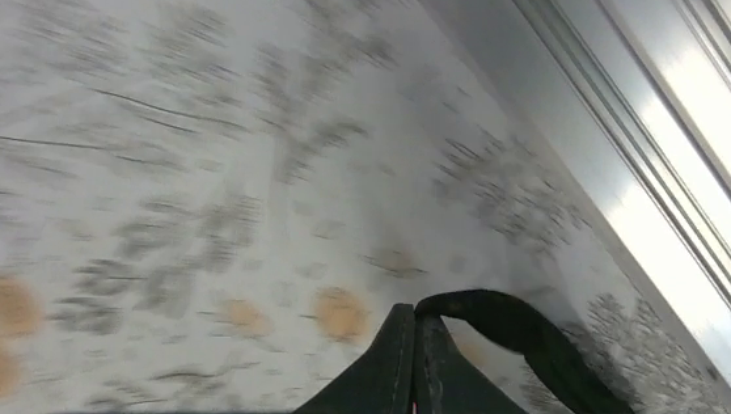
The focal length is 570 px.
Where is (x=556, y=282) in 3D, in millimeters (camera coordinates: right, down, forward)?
(59, 23, 168)

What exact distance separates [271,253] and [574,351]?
105 millimetres

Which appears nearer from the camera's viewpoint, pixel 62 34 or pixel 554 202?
pixel 554 202

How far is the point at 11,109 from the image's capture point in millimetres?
207

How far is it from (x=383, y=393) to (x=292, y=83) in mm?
113

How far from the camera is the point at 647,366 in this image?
0.168 m

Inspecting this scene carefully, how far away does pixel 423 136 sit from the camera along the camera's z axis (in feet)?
0.547

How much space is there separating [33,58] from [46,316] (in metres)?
0.101

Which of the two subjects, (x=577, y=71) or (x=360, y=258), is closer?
(x=577, y=71)

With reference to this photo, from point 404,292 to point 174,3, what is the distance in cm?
11.2

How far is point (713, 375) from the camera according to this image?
0.544ft

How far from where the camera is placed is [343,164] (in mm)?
177

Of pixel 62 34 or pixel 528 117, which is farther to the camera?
pixel 62 34

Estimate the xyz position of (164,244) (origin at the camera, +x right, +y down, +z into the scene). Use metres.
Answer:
(-0.070, 0.013, 0.206)

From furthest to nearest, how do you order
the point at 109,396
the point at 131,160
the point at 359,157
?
the point at 109,396
the point at 131,160
the point at 359,157

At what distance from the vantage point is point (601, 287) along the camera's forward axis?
0.164 m

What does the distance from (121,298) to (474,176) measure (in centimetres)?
14.2

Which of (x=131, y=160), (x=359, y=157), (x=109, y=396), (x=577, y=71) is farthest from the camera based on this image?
(x=109, y=396)

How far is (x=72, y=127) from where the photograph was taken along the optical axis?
202 millimetres

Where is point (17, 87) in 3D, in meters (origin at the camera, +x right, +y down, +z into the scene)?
(-0.116, -0.040, 0.203)

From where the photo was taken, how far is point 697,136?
0.155 m

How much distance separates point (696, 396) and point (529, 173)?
0.298ft

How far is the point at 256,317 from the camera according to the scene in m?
0.205
